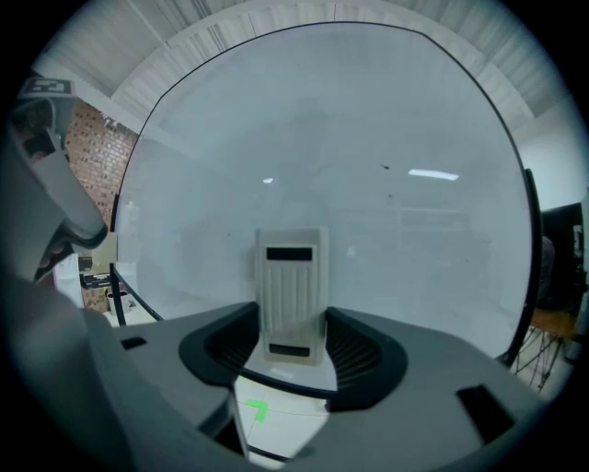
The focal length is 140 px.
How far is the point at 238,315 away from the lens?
2.77 inches

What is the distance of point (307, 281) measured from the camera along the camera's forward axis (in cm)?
8.3

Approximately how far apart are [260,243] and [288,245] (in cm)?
1.8

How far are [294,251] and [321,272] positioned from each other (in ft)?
0.073

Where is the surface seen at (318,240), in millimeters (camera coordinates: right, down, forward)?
(18, 5, 88)

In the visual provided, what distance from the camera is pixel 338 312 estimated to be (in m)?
0.076

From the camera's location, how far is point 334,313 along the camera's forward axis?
7.6cm

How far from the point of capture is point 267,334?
0.280 feet

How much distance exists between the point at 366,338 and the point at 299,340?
0.176 ft

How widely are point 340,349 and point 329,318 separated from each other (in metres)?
0.021

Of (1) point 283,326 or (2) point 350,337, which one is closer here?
(2) point 350,337

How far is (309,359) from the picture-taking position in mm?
82

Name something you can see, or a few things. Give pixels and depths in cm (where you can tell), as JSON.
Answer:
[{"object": "board", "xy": [368, 166]}, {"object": "eraser", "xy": [293, 293], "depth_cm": 8.3}]

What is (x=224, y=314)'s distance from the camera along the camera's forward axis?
0.067m

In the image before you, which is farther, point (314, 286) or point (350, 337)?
point (314, 286)

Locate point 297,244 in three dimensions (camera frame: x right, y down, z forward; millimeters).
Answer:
(4, 8, 88)

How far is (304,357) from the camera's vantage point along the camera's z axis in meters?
0.082
